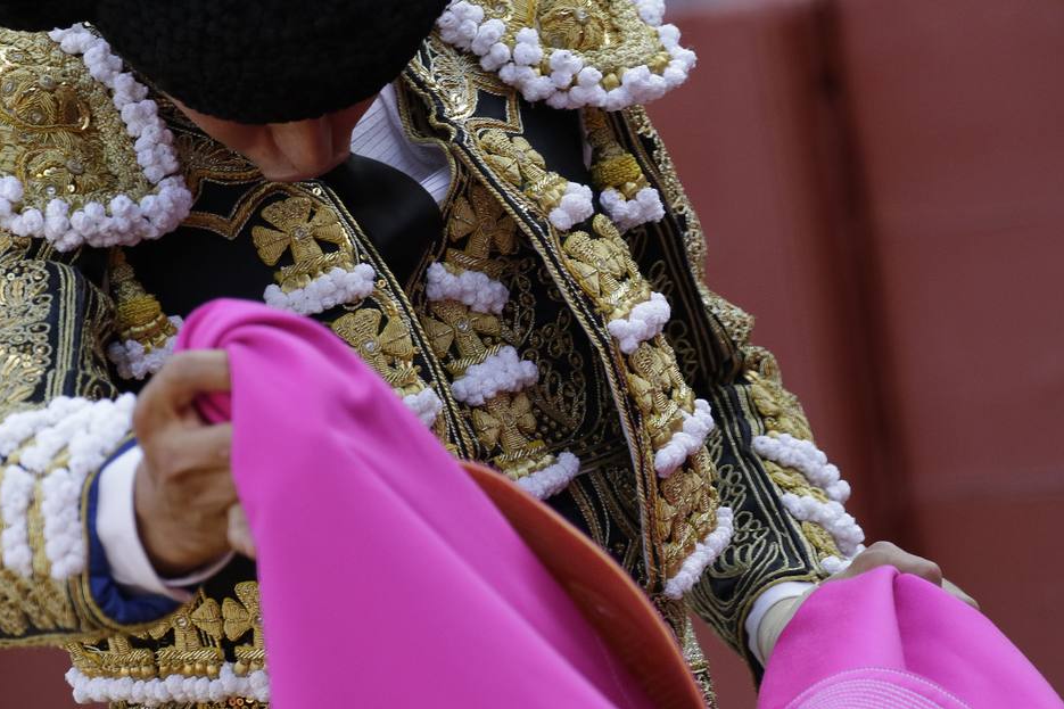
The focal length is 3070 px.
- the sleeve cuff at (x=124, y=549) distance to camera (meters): 1.65
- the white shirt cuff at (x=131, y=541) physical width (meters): 0.08
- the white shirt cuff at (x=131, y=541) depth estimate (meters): 1.64
